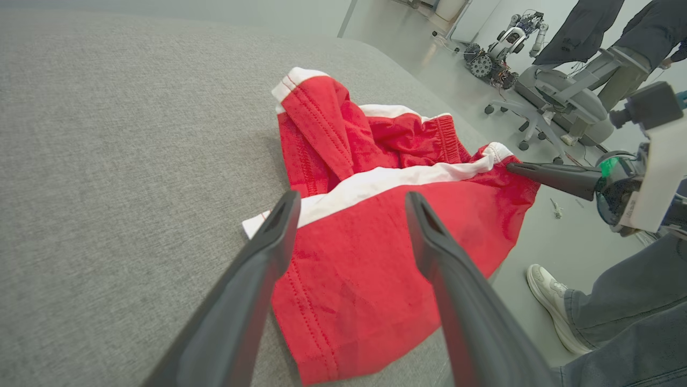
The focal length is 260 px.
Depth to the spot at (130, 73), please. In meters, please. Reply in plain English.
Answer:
Seen from the camera, the spot at (130, 73) lies at a depth of 0.191 meters.
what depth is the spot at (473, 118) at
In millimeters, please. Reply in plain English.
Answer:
In this image, the depth of the spot at (473, 118) is roughly 1645 millimeters.
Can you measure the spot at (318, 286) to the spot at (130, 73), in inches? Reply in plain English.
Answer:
The real-world distance between the spot at (318, 286) and the spot at (130, 73) is approximately 8.2 inches.
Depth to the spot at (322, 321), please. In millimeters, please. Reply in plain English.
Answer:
Looking through the camera, the spot at (322, 321) is about 137 millimeters away.
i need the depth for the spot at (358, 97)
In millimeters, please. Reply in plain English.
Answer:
The spot at (358, 97) appears at a camera distance of 344 millimeters.
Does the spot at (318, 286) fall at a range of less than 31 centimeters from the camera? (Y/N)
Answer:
Y.
